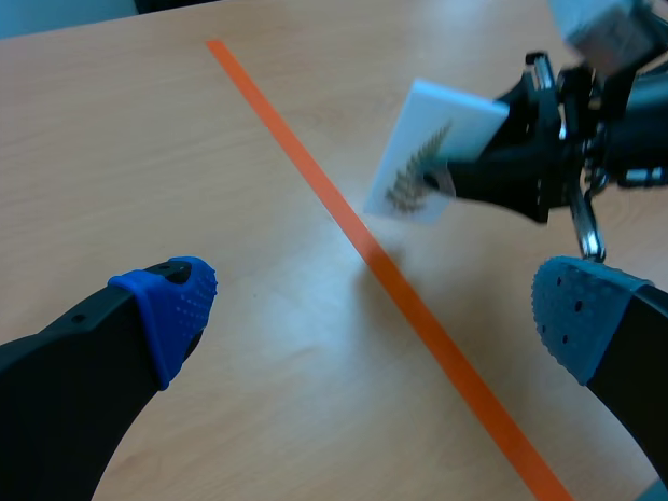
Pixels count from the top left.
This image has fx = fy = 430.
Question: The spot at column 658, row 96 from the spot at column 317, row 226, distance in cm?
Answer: approx. 23.3 cm

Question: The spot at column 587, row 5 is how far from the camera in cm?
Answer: approx. 16.5 cm

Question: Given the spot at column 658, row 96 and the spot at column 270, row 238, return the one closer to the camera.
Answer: the spot at column 658, row 96

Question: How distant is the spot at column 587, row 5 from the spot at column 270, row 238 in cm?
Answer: approx. 24.7 cm

